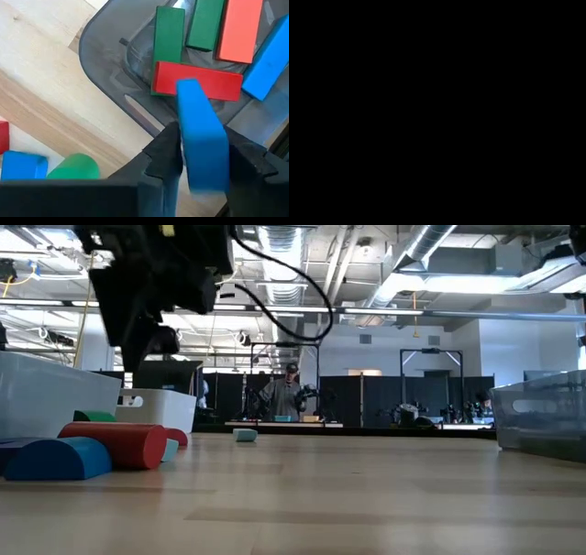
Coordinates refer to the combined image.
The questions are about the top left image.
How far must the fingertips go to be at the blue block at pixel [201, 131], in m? 0.028
